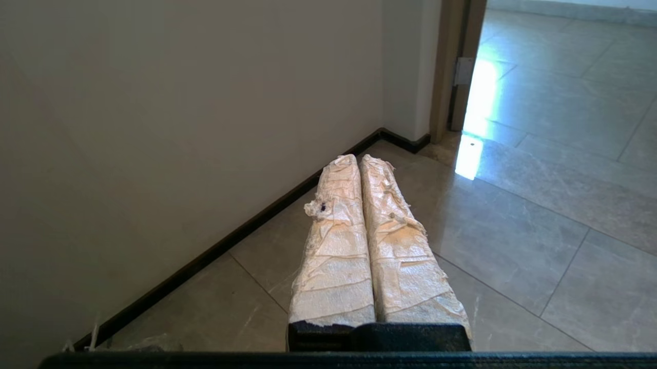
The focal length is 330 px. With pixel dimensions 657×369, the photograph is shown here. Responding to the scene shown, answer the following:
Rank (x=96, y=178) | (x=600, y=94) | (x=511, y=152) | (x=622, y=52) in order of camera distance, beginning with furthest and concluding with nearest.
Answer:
(x=622, y=52)
(x=600, y=94)
(x=511, y=152)
(x=96, y=178)

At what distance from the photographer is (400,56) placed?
1124 mm

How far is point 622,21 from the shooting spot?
2.078 meters

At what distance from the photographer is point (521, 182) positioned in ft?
3.678

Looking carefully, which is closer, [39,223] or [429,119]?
[39,223]

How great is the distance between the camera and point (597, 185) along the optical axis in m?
1.074

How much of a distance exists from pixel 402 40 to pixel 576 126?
0.830m

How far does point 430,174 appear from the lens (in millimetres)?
1195

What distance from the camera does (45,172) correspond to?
0.622 m

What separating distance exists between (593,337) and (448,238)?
1.279 ft

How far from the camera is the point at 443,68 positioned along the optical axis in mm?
1132

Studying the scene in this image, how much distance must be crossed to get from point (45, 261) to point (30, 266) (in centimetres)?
2.5

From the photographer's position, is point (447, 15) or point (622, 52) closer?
point (447, 15)

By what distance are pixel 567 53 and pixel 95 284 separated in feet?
7.817

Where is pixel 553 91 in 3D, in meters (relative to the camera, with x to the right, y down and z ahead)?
(1.055, -0.448, 1.540)

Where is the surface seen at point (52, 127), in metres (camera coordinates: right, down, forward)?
(-0.500, -0.109, 0.599)

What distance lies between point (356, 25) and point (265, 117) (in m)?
0.408

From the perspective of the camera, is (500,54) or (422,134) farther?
(500,54)

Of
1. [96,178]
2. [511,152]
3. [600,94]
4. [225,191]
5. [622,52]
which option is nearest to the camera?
[96,178]

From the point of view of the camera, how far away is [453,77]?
119.8 cm

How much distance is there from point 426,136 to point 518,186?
374 mm

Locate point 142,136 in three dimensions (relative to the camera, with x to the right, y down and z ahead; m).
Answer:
(-0.401, -0.111, 0.717)

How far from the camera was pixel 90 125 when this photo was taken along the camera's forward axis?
2.099 ft
